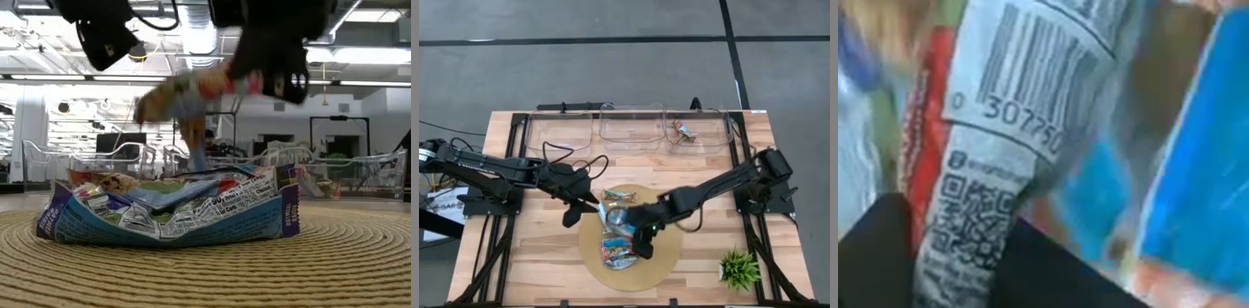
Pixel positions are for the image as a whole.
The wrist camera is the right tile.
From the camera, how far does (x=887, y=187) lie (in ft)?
0.667

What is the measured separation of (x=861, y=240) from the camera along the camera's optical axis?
0.279 feet

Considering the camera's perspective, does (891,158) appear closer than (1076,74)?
No

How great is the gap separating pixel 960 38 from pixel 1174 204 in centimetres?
8.9

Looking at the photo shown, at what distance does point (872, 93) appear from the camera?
0.210m

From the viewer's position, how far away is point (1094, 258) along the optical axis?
0.614 ft

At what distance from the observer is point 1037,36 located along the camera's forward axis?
0.294 feet

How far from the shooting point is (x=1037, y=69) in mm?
90

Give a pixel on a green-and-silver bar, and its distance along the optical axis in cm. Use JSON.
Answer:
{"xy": [1053, 17], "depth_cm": 9.1}

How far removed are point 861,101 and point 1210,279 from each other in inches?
4.47

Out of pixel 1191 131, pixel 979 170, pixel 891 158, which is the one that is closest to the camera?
pixel 979 170

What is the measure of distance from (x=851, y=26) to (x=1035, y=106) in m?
0.126

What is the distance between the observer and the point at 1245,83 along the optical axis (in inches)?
6.44

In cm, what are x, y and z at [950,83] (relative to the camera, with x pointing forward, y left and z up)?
(8.6, 1.2, 0.9)

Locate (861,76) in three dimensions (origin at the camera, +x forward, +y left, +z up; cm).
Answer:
(20.8, 5.7, 2.4)

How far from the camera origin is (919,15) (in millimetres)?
192

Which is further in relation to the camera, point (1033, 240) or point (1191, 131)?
point (1191, 131)

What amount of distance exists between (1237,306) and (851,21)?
125 mm
